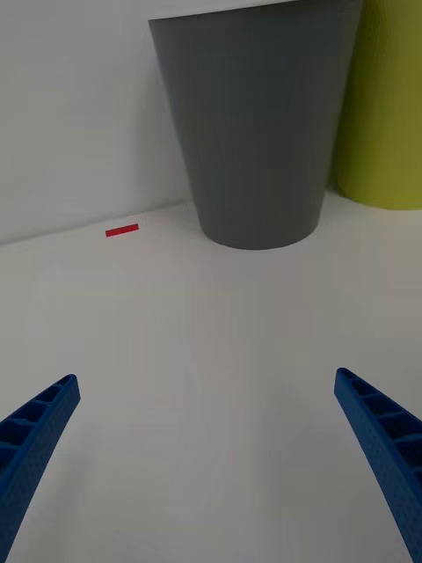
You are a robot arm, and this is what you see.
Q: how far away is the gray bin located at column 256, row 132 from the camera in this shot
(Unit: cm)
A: 31.2 centimetres
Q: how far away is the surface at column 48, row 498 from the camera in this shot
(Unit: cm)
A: 21.5 centimetres
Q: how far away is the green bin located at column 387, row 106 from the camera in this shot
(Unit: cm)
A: 37.2 centimetres
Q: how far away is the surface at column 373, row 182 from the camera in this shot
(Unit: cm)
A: 43.3 centimetres
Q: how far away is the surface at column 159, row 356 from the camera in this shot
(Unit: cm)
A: 29.6 centimetres
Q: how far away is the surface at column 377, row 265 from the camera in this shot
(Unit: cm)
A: 35.9 centimetres
